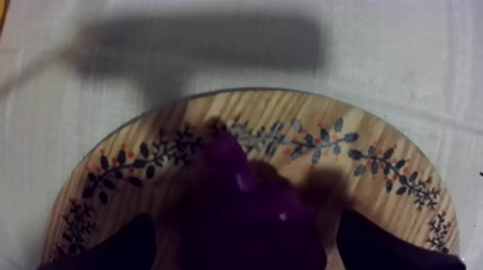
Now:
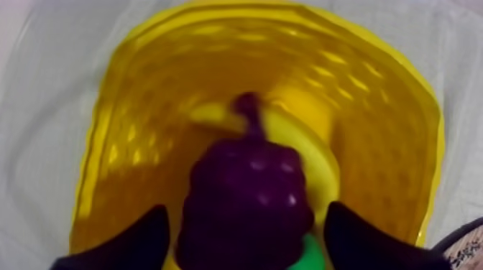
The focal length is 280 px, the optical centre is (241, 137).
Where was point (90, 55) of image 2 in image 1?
out of view
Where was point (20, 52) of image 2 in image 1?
out of view
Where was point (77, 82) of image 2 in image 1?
out of view
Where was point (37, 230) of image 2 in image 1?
out of view
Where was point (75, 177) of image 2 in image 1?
out of view
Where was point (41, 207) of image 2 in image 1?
out of view
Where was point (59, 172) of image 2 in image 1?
out of view
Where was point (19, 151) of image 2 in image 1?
out of view
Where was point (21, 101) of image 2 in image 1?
out of view
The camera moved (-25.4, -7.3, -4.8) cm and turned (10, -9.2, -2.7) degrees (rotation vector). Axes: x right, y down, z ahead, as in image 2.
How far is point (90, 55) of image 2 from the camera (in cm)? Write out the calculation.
Match in image 1: out of view, so can't triangulate
Depth by eye ≈ 27.5 cm
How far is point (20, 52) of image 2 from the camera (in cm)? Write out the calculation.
Match in image 1: out of view, so can't triangulate
Depth by eye ≈ 28.2 cm
